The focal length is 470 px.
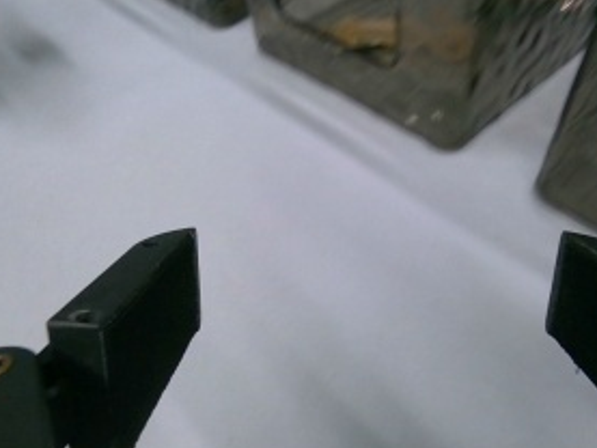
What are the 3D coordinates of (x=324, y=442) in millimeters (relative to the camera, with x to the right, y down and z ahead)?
(8, 66, 140)

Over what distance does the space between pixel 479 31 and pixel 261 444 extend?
0.160 meters

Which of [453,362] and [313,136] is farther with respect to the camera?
[313,136]

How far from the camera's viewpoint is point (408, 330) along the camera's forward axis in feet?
0.520

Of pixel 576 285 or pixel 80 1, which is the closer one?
pixel 576 285

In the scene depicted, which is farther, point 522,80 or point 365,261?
point 522,80

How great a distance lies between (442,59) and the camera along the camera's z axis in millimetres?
180

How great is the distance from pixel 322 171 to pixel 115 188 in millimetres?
98

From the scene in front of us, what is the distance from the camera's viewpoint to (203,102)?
26.1 centimetres

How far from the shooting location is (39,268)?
0.199m

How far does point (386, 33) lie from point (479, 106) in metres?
0.051

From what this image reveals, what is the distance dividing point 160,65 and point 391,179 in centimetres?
17.2

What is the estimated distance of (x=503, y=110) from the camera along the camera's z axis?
22.2cm

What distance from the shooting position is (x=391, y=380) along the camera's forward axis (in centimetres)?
14.9

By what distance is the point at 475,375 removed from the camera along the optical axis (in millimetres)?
146

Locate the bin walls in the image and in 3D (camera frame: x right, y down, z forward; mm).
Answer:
(410, 35), at (46, -76, 186)

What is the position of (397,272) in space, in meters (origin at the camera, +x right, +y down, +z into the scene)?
(0.037, 0.018, 0.174)

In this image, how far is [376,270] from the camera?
176 millimetres
